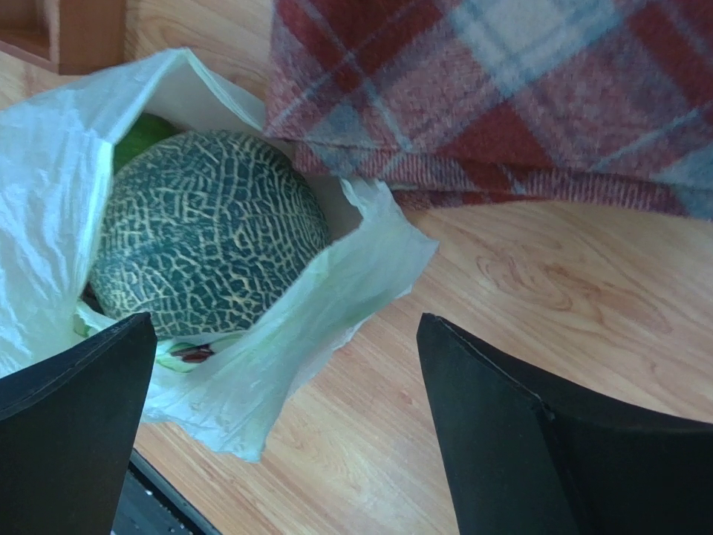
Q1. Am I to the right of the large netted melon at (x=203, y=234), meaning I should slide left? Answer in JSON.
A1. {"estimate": true}

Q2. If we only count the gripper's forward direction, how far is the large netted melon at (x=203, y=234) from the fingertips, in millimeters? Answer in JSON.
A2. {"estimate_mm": 46}

